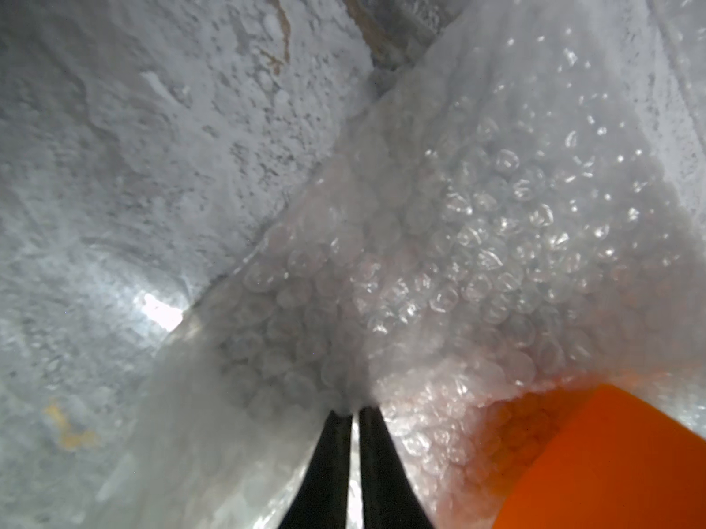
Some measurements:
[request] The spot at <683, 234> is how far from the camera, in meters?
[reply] 0.107 meters
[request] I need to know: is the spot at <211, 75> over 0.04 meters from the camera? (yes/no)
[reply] yes
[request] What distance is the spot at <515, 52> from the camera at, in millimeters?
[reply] 81 millimeters
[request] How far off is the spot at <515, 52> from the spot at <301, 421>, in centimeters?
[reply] 11.9 centimeters
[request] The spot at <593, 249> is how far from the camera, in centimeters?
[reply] 9.8 centimeters
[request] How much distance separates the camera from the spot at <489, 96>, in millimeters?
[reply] 82 millimeters
